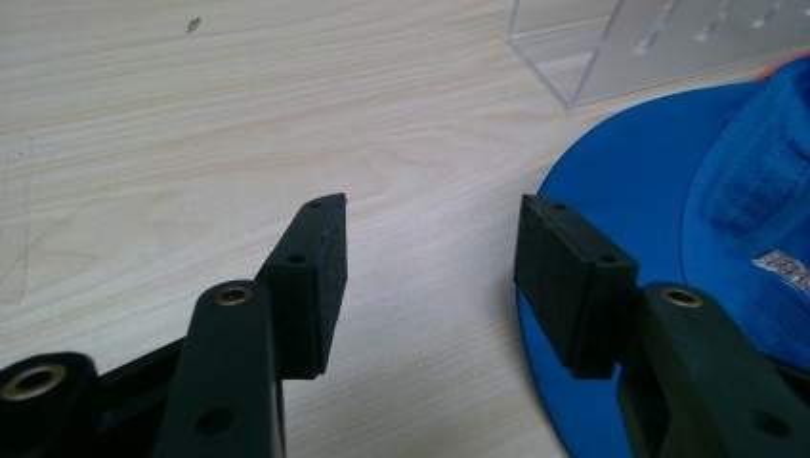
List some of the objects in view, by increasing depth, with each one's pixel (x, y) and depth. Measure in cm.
1. blue cap: [707, 189]; 15.7 cm
2. clear acrylic holder: [585, 50]; 23.9 cm

